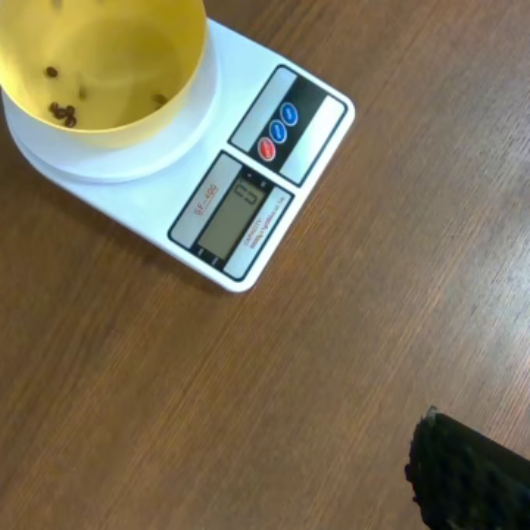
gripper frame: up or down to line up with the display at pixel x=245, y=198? down
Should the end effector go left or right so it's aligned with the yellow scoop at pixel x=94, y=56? left
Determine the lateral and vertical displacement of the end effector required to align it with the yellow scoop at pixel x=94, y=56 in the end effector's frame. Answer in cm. left 6.6 centimeters, then up 5.9 centimeters
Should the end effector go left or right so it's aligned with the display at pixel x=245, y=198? right
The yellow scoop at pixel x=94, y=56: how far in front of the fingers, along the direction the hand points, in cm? 26.1 centimeters
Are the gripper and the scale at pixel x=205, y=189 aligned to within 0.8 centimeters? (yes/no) no
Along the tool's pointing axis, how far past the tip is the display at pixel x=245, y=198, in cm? 22.2 centimeters
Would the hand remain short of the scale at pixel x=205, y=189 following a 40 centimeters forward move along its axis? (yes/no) no
